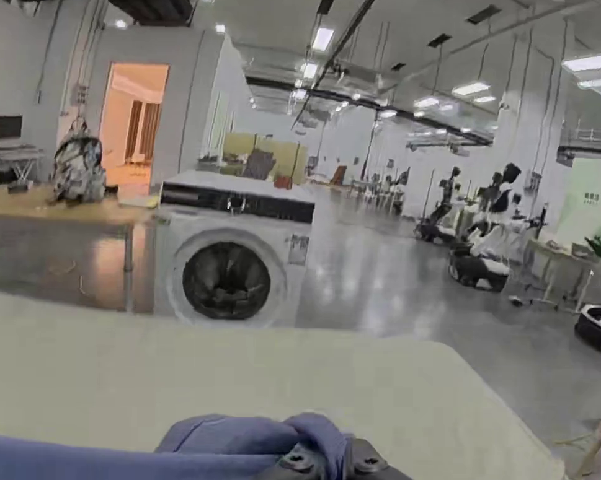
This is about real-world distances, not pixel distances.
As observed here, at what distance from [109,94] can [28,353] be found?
6.657 metres

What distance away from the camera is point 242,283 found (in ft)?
5.835

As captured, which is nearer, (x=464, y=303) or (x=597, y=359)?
(x=597, y=359)

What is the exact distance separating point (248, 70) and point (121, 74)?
2.910 m

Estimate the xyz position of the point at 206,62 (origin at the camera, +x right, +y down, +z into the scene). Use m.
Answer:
(-1.655, -3.106, 5.607)

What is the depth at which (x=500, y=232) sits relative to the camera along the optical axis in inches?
148.20

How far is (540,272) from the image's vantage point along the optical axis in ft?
15.652

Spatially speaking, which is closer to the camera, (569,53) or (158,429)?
(158,429)

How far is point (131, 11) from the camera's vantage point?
4592 millimetres

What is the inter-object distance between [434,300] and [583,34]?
658.7cm

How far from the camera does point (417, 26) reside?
291.05 inches

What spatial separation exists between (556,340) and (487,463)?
3023 millimetres

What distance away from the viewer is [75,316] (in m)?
0.725

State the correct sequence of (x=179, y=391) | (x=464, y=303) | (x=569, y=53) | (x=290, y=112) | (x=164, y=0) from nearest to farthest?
(x=179, y=391) < (x=464, y=303) < (x=164, y=0) < (x=569, y=53) < (x=290, y=112)

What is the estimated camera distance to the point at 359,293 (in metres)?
3.109

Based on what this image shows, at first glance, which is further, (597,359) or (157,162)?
(157,162)

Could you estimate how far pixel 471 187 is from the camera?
243.39 inches

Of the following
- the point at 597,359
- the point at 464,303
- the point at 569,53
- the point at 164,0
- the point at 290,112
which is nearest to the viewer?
the point at 597,359

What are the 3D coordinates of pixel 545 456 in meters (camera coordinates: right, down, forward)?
(0.455, 0.394, 0.460)

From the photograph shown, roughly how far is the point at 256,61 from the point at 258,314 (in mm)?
7561

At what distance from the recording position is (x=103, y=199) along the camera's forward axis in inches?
49.51

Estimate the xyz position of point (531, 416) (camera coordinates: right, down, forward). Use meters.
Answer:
(1.289, 0.959, 1.506)

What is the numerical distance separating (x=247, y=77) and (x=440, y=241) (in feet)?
18.180
